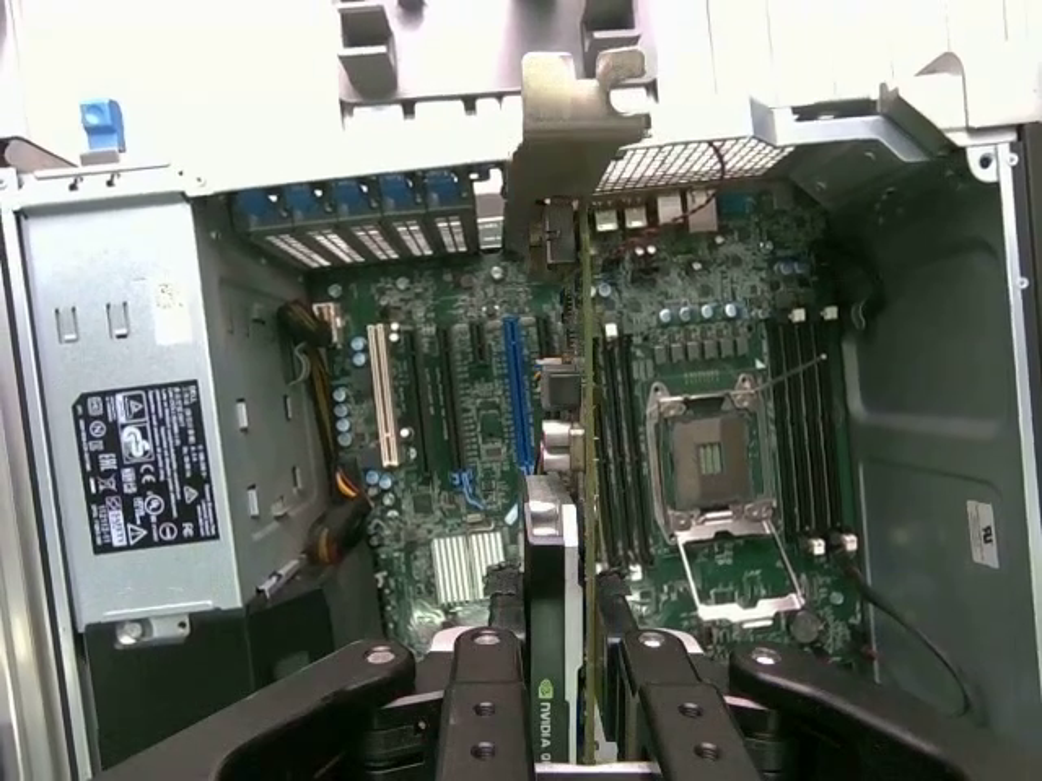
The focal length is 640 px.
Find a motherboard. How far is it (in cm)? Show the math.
Pixel: (713, 301)
Edges: (344, 464), (844, 421)
Size in pixels = √((844 - 344)² + (464 - 421)²) = 502 px
Actual size ≈ 31.5 cm
Depth = focal length · actual size / size in pixels = 640 · 31.5 / 502 = 40.2 cm
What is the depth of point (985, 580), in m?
0.30
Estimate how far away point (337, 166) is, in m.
0.25
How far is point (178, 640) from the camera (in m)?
0.25
